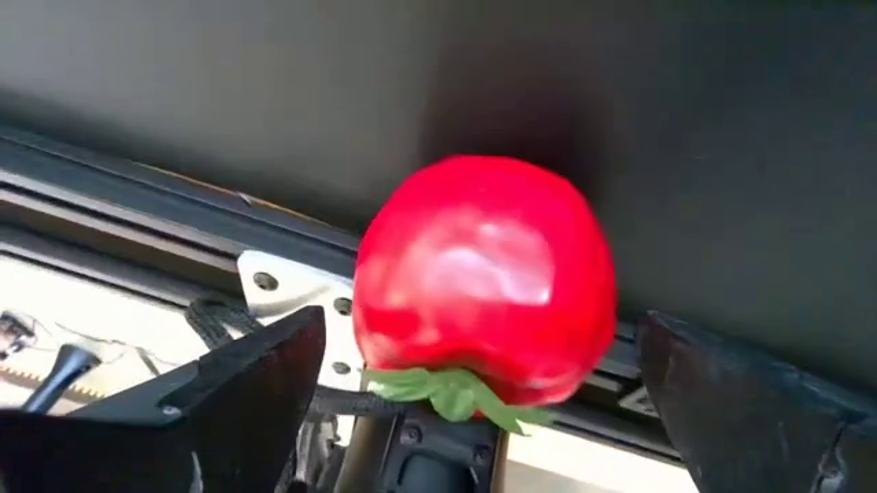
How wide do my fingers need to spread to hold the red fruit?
About 63 mm across.
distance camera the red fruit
About 94 mm from the camera.
